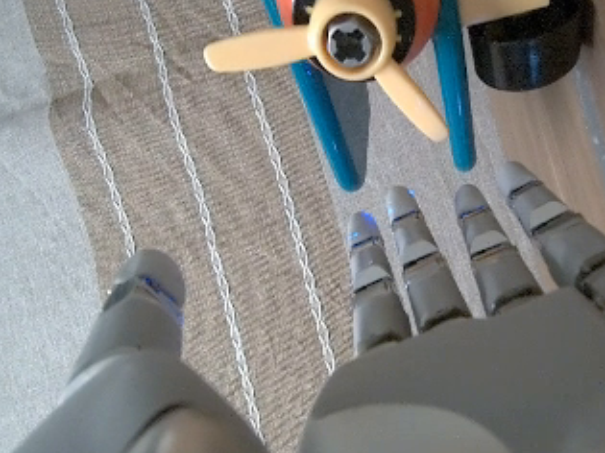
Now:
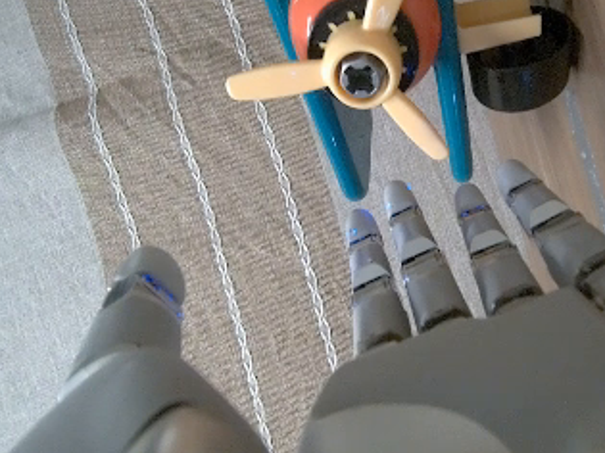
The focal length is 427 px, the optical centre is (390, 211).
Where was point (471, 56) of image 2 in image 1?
[473, 29]
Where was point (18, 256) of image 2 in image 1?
[9, 254]
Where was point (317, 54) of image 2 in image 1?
[303, 19]
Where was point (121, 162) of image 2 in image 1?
[116, 158]
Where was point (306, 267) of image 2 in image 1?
[303, 269]
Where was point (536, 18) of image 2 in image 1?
out of view
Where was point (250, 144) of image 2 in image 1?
[247, 140]
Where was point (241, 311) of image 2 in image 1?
[236, 314]
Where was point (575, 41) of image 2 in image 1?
[586, 12]
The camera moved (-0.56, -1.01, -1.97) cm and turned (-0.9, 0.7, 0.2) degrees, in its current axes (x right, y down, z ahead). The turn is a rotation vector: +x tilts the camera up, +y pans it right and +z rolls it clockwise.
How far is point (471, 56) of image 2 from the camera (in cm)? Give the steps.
In image 1: (473, 29)
Lens distortion: small, but non-square pixels can throw off triangulation
Depth ≈ 24.9 cm
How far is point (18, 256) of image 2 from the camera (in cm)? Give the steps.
In image 1: (9, 254)
Lens distortion: small
With the camera's turn undone = (9, 254) rotated by (0.9, -0.7, -0.2) degrees = (0, 249)
Parallax in x = 0 - 18 = -18 px
Pixels from centre = 0 - 390 = -390 px
Depth = (focal length * move right - pixels from centre * move ahead) / parallax = (427 * (-0.56) - (-390) * (-1.97)) / (-18) = (-239.12 - 768.3) / (-18) = -1007.42 / (-18) = 56.0 cm
